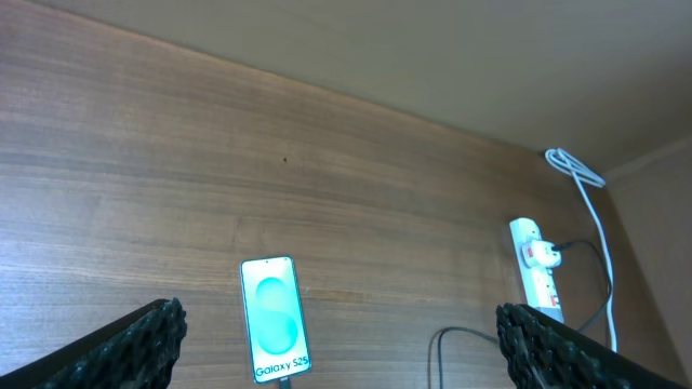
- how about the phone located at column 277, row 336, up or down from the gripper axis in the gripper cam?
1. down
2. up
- 1
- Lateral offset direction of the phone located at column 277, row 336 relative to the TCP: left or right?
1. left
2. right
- 1
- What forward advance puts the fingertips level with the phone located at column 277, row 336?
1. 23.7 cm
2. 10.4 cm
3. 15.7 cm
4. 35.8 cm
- 1
